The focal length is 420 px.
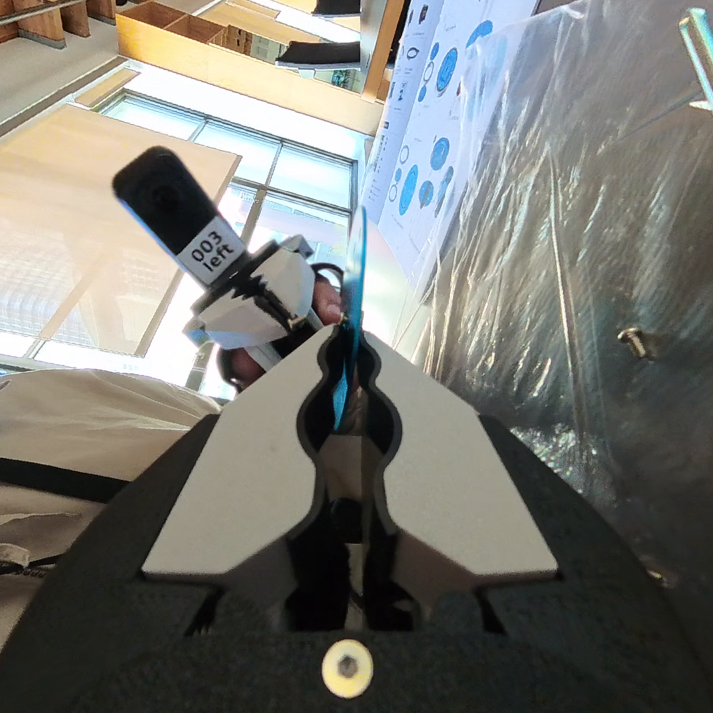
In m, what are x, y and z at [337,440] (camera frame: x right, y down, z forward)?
(-0.015, 0.071, 0.341)

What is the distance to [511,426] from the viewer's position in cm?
14.4

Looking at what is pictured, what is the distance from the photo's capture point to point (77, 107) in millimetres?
3387

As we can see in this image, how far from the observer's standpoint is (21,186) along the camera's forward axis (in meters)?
2.565

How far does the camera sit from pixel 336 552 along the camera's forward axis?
259 millimetres

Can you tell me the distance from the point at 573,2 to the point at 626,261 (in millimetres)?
115

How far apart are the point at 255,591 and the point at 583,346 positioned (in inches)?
4.11

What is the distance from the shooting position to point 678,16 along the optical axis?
0.114 m

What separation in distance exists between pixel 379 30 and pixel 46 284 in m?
2.131

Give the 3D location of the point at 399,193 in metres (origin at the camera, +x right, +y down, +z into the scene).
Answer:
(0.038, -0.141, 0.381)

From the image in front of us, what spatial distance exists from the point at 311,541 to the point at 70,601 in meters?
0.035

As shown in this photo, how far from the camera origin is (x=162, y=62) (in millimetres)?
4275

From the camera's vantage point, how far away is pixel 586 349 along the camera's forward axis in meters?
0.117

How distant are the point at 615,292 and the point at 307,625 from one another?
0.672 feet

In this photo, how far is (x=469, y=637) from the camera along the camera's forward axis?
0.051 meters

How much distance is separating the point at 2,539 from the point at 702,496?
30.0 cm

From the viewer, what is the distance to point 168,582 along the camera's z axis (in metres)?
0.061

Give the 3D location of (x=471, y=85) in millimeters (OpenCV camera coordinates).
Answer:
(68, -158, 257)
